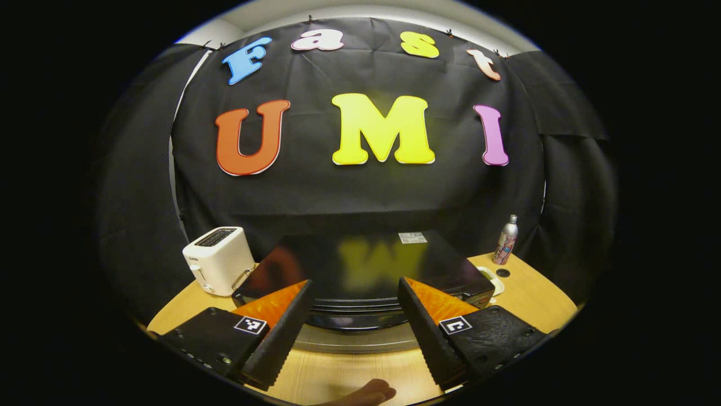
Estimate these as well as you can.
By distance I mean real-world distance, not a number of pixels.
| d(the spot at pixel (458,172), the spot at pixel (221,278)) | 0.763 meters |
| distance from the spot at pixel (333,111) to the spot at pixel (359,287) | 0.540 meters |
| the spot at pixel (213,272) range from camera | 0.287 meters |
